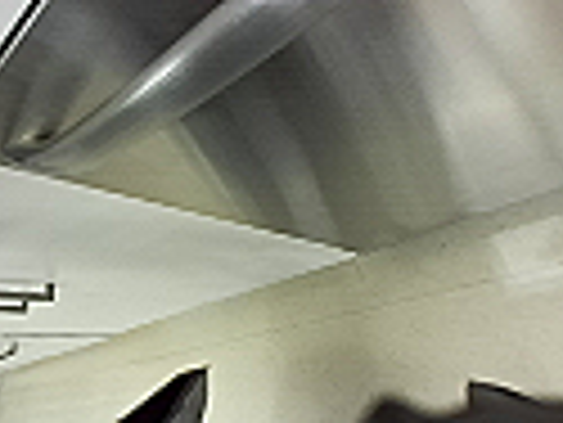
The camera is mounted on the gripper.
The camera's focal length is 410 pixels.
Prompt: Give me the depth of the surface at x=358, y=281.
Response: About 94.6 centimetres.

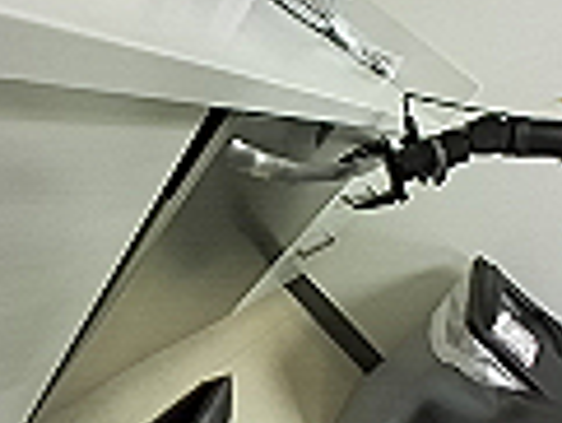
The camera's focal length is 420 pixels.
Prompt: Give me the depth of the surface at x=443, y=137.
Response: About 73.8 centimetres.

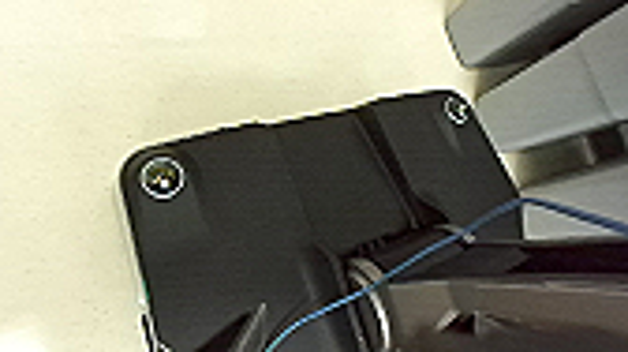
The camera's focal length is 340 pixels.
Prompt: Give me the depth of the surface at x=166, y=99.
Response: About 78.3 centimetres.

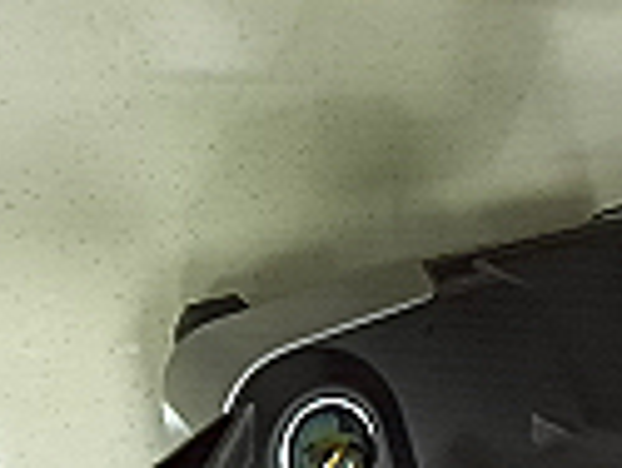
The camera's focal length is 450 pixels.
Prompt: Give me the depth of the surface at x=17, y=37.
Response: About 49.4 centimetres.

